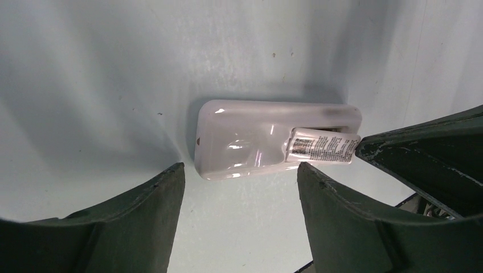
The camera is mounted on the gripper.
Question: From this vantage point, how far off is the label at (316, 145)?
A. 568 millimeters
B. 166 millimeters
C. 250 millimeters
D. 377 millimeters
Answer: B. 166 millimeters

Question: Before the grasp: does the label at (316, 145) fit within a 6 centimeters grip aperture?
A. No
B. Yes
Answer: B. Yes

